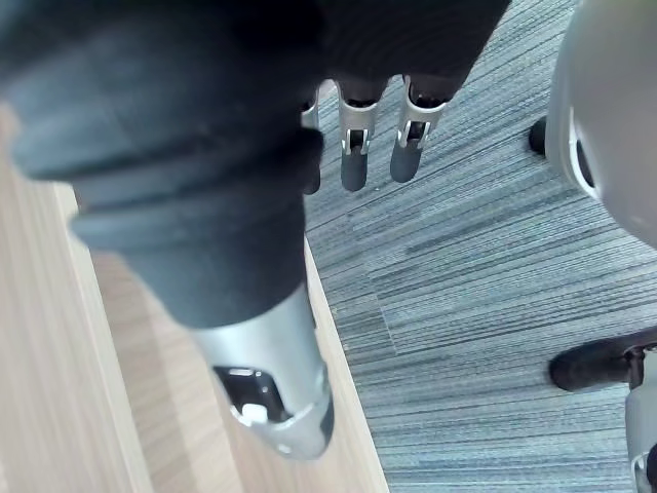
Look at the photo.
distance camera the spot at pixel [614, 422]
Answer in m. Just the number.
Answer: 0.475
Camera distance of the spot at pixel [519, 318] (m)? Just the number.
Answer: 0.527
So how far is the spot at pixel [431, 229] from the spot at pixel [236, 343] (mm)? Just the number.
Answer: 581
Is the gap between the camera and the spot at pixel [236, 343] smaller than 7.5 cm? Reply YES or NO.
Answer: YES
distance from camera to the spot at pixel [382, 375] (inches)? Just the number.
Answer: 25.7
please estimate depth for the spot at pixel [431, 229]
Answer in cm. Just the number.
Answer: 58.2
